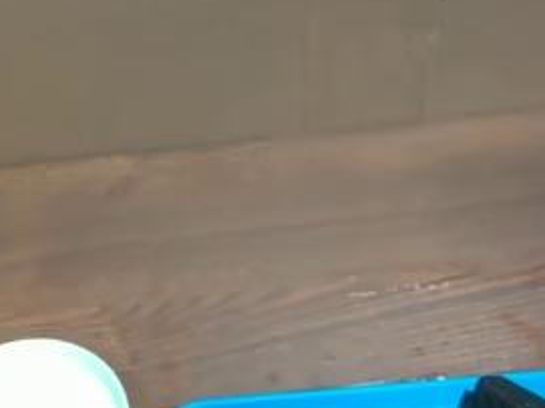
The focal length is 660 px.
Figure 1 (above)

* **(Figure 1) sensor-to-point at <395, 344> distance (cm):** 61.9
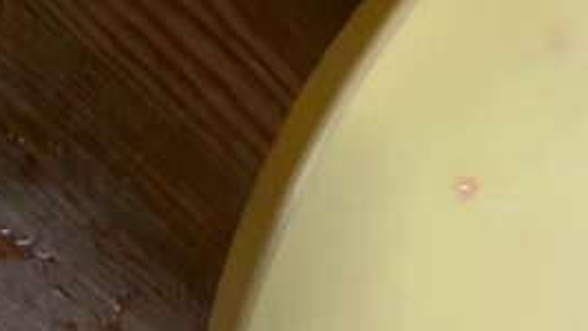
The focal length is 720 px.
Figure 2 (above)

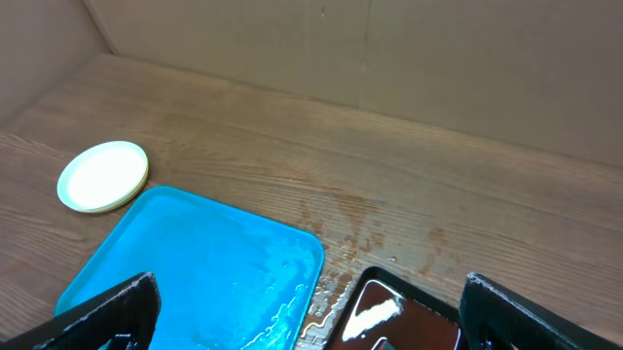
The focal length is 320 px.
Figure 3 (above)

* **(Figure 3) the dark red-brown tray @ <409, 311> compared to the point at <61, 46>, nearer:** dark red-brown tray @ <409, 311>
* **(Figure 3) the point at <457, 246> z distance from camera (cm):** 59.0
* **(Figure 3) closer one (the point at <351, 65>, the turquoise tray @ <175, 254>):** turquoise tray @ <175, 254>
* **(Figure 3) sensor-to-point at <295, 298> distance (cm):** 54.0
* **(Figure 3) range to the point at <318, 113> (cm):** 82.1
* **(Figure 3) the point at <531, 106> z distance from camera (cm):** 65.2
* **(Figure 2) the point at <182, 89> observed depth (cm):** 22.7
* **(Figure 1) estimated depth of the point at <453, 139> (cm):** 85.1
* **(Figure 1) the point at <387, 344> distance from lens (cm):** 61.9
